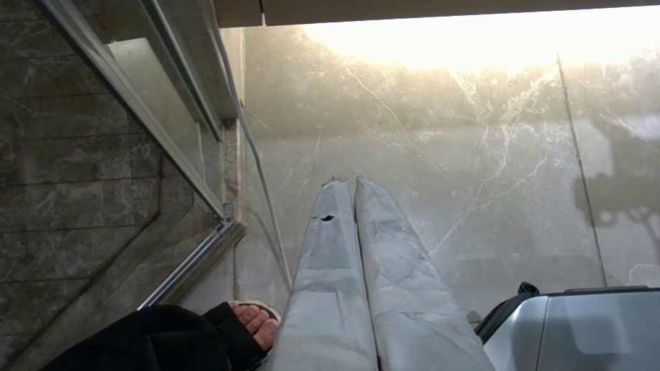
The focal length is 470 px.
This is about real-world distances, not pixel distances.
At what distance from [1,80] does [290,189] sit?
0.477 metres

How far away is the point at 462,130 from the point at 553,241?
217 mm

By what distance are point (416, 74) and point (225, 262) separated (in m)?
0.431

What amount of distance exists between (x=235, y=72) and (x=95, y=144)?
0.781 ft

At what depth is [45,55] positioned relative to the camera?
724 millimetres

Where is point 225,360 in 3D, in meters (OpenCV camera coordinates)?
(-0.128, 0.209, 0.540)

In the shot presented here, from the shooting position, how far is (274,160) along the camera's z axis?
2.390ft

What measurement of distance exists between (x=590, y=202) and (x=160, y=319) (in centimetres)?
64.1

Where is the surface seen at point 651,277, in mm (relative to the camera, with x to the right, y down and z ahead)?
(469, 135, 698)

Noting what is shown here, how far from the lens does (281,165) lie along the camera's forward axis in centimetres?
72.6

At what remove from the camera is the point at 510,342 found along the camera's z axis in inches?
17.13

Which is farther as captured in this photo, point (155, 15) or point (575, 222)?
point (575, 222)

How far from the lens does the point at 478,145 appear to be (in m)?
0.752

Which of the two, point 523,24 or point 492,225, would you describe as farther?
point 523,24

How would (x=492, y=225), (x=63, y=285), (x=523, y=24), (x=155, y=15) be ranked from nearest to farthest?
(x=155, y=15)
(x=63, y=285)
(x=492, y=225)
(x=523, y=24)

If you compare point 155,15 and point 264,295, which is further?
point 264,295

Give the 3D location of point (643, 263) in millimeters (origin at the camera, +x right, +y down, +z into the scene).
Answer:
(460, 116, 703)

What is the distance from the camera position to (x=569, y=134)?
763mm

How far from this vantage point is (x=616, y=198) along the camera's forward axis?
2.403 ft

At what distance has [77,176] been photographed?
0.667 meters

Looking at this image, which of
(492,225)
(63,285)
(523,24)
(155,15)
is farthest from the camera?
(523,24)

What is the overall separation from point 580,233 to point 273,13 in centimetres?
54.2

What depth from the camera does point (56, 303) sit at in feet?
1.956
